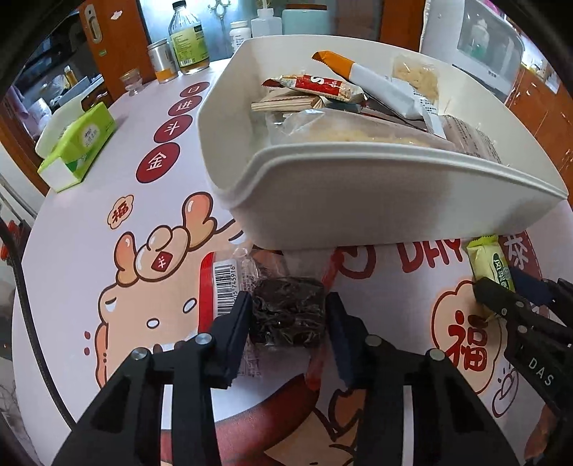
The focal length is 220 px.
Distance of the white bin seen at (358, 200) from the lens (millimeters)? Reply in plain English.
=> Depth: 90 millimetres.
The dark snack seen at (286, 308) is less than 60 millimetres from camera, true? Answer yes or no.
=> no
Is the spot at (249, 387) nearer to the point the photo was taken from than the spot at (218, 285)? Answer yes or no.
=> yes
Hey, which is nearer the camera, the spot at (315, 156) or the spot at (173, 233)? Reply in plain English.
=> I'd say the spot at (315, 156).
Kindly provide the distance between the white bin seen at (358, 200) and the dark snack seen at (286, 308). Answer in millimeters. Reply in plain English.
=> Close to 62 millimetres.
How far is the spot at (392, 101) from me, looking through this camera (millimeters)? Reply in plain English.
=> It's 127 millimetres away.
